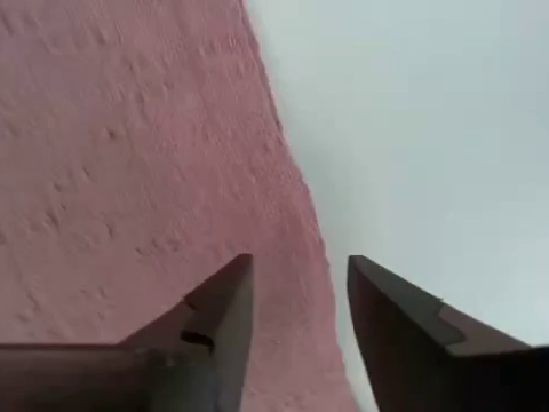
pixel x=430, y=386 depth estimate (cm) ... 6
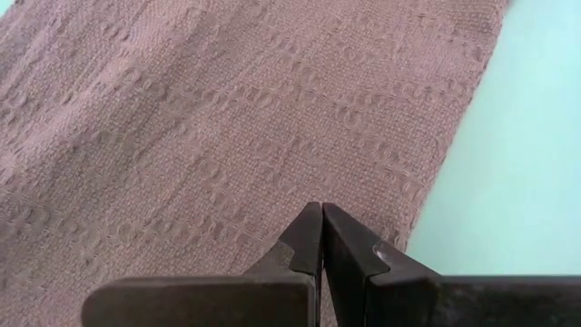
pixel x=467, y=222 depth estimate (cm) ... 14
